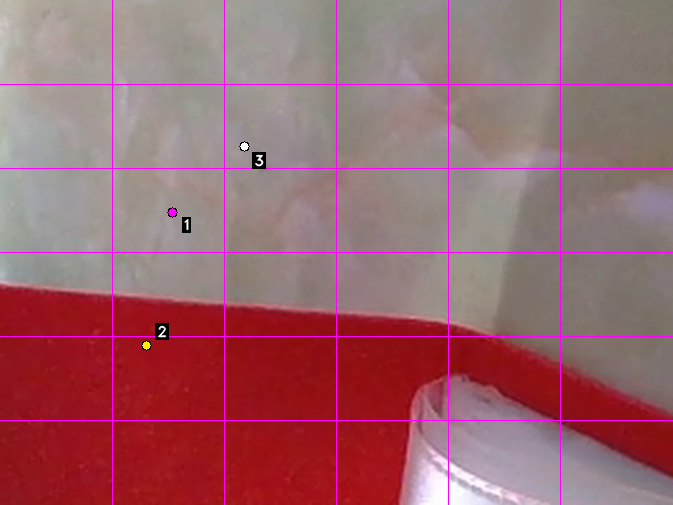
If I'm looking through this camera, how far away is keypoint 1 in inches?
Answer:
7.4 inches.
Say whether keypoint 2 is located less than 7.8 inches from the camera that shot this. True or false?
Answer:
True.
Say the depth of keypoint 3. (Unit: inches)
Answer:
6.6 inches.
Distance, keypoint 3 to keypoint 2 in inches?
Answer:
1.9 inches.
